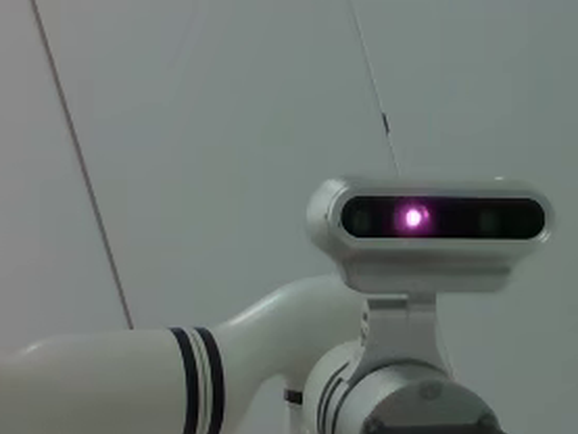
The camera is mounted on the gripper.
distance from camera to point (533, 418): 159.8 centimeters.
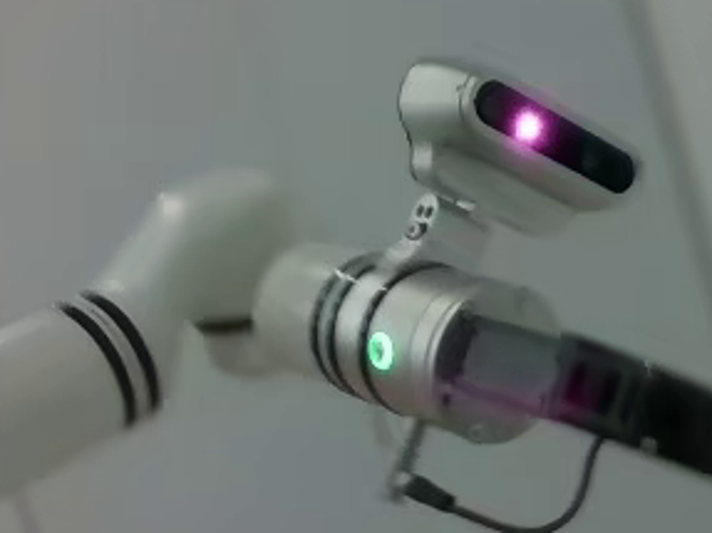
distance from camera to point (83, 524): 165.2 centimeters.
